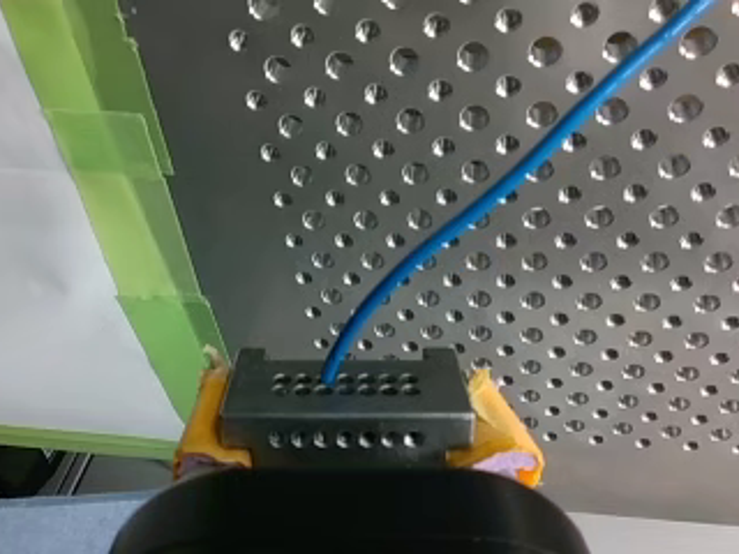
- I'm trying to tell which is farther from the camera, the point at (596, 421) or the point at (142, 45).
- the point at (596, 421)
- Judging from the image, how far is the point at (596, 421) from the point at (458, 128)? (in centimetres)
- approximately 16.6 cm
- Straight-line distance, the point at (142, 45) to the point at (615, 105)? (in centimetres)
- approximately 14.9 cm
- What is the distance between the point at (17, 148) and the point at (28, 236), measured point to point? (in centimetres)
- approximately 4.8 cm
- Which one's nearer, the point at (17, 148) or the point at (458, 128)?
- the point at (458, 128)
